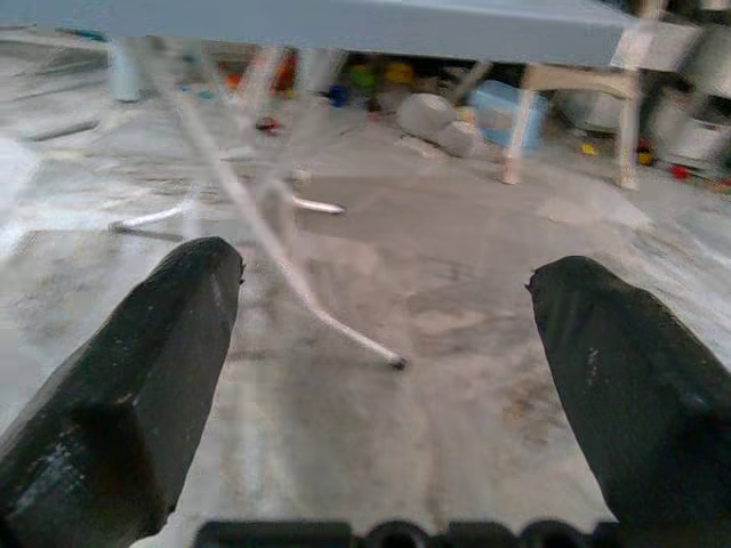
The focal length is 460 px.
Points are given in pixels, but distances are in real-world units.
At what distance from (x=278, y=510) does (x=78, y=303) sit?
626 mm

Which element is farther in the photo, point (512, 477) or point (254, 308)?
point (254, 308)

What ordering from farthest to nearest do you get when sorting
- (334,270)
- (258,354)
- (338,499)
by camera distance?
1. (334,270)
2. (258,354)
3. (338,499)

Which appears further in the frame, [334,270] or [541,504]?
[334,270]

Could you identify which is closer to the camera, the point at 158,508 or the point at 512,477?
the point at 158,508

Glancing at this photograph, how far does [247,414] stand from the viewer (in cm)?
88.8

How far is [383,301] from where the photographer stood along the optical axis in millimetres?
1145

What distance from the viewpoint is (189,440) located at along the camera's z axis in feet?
0.25

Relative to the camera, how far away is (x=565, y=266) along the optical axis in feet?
0.30

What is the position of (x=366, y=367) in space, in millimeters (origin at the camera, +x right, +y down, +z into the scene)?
(1, 202, 999)

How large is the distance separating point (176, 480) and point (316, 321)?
3.291 feet

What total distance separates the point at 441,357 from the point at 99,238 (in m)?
0.89

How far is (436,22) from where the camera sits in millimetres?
399

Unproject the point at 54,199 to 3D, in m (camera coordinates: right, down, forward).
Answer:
(-0.832, -0.195, 1.258)

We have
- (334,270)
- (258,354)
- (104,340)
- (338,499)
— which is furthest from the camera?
(334,270)

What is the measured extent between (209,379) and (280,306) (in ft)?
3.35

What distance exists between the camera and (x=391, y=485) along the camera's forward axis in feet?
2.73

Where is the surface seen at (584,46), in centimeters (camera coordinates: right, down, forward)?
(21.2, -21.9, 45.5)

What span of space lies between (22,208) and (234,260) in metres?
1.42

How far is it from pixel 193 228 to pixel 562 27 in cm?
82.5

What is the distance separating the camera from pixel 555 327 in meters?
0.09

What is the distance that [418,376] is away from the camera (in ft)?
3.28

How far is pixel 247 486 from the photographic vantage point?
0.80 m
